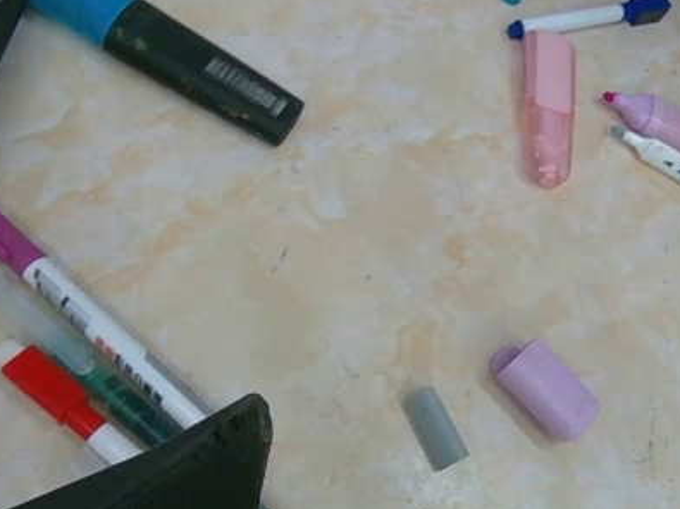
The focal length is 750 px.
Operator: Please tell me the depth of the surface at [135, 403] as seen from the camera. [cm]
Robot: I'd say 26 cm.
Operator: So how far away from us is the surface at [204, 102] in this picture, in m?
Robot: Roughly 0.31 m.
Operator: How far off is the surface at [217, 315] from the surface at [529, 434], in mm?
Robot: 128 mm
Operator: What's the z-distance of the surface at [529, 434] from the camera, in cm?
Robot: The depth is 29 cm.
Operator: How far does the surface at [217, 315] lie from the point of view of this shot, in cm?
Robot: About 28 cm.
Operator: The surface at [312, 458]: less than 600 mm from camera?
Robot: yes
